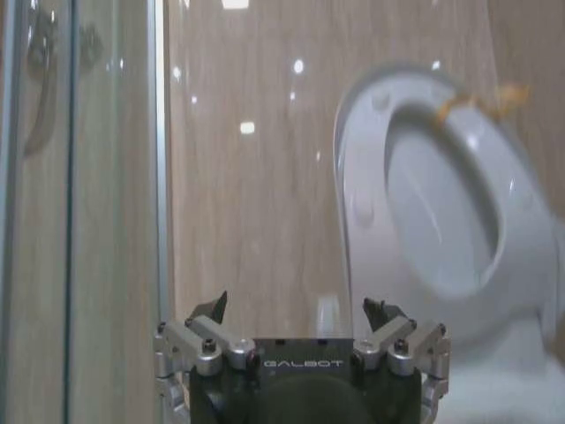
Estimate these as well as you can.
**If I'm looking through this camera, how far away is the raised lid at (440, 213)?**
22.7 inches from the camera.

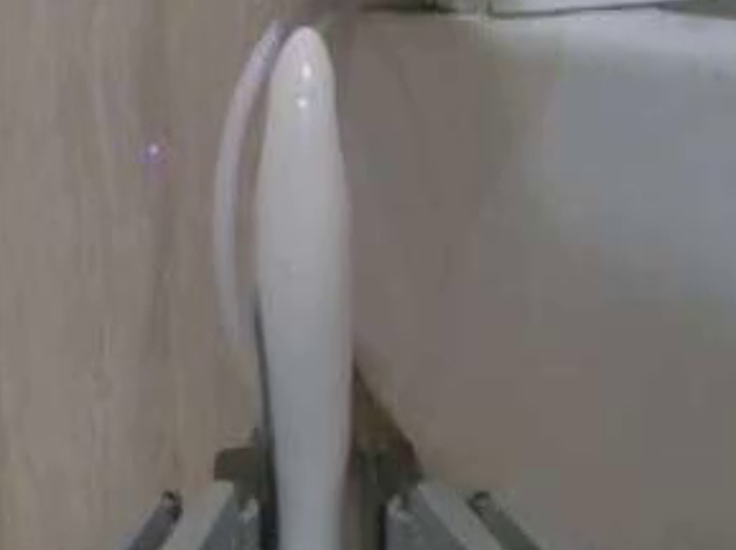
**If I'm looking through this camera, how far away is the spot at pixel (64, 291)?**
27.4 inches from the camera.

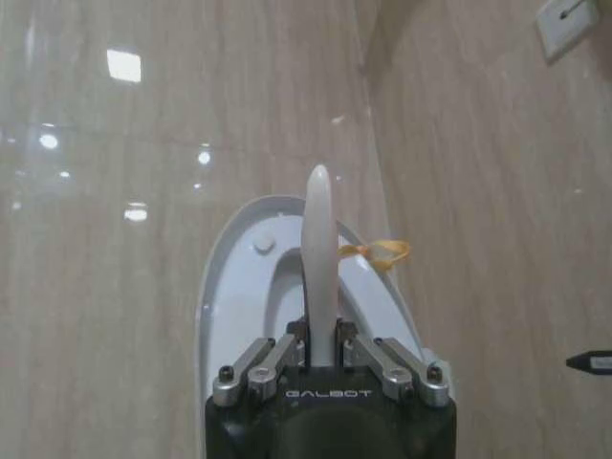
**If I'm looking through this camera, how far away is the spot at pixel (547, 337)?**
24.8 inches from the camera.

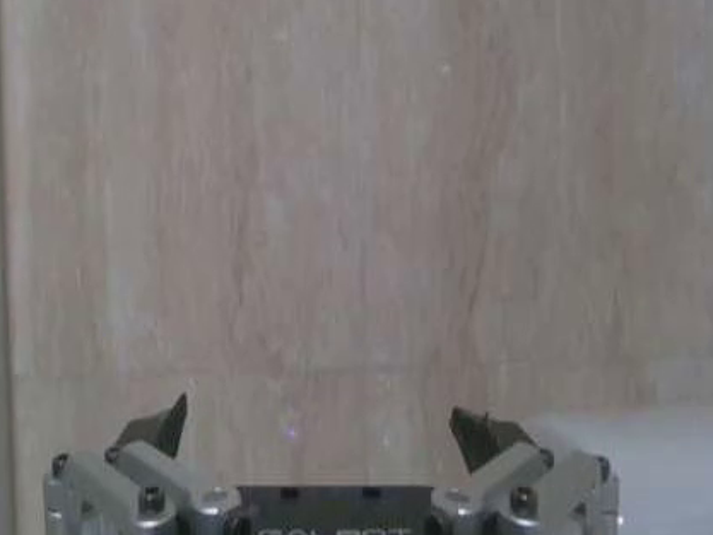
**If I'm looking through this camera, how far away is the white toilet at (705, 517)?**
11.8 inches from the camera.

